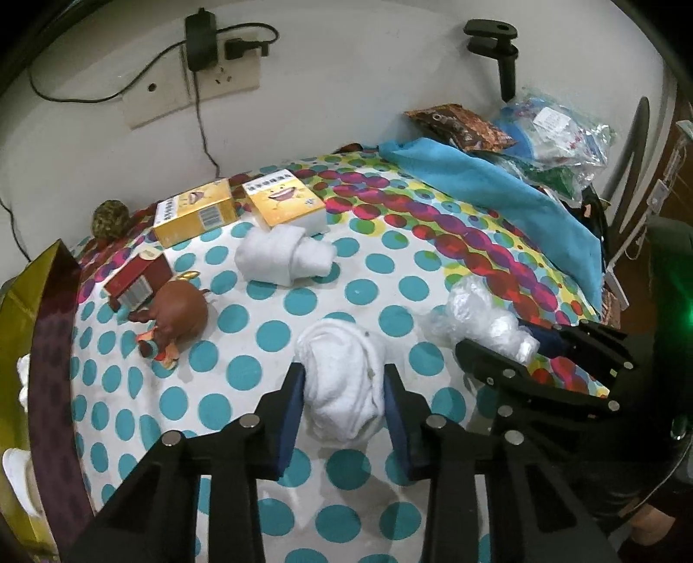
[request] The point at x=331, y=367 and the point at x=178, y=209: which of them is farther from the lens?
[reply] the point at x=178, y=209
[request] The point at x=397, y=209 and the point at x=267, y=511: which of them is farther from the lens?
[reply] the point at x=397, y=209
[request] The point at x=127, y=243 and the point at x=417, y=485: which of them is farther from the lens?
[reply] the point at x=127, y=243
[request] What's the distance between the point at x=238, y=435 and the point at x=127, y=243?
[reply] about 11.9 inches
[request] How far into the scene is the point at x=238, y=435, counting from the camera?
[reply] about 2.7 inches
[request] For the log: distance between the point at x=417, y=485 and the point at x=178, y=209?
[reply] about 11.7 inches
[request] Distance between the point at x=331, y=367 and the point at x=267, y=511 please
[reply] about 3.7 inches
